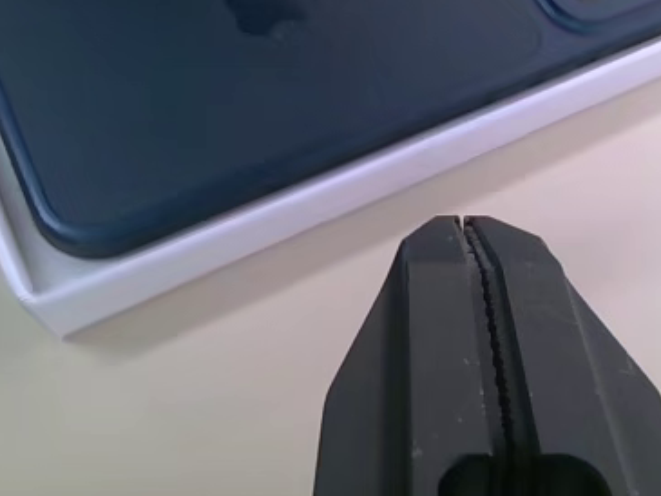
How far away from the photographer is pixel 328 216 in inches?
5.86

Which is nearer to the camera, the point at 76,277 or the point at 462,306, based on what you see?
the point at 462,306

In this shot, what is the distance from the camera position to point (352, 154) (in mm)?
139

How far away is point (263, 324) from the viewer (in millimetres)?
146

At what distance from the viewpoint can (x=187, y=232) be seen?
5.27 inches

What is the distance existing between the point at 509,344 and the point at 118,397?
9.5 centimetres

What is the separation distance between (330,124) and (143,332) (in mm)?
55

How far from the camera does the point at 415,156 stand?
0.475ft

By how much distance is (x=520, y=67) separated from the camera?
15.0 centimetres

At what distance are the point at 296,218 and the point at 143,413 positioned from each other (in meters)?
0.05

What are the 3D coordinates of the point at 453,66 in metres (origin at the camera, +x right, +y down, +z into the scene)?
(0.026, -0.039, 0.148)

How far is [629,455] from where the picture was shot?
2.36 inches

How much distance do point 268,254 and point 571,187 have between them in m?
0.07

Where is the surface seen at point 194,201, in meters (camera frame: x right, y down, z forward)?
(-0.024, -0.008, 0.131)

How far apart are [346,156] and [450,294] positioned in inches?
2.76

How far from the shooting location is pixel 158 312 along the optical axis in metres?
0.15

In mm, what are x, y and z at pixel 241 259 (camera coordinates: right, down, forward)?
(-18, 2, 149)

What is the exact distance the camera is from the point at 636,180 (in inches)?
6.53

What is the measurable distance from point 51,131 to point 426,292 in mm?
90

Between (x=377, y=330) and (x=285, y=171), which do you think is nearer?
(x=377, y=330)

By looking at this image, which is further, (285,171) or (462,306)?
(285,171)
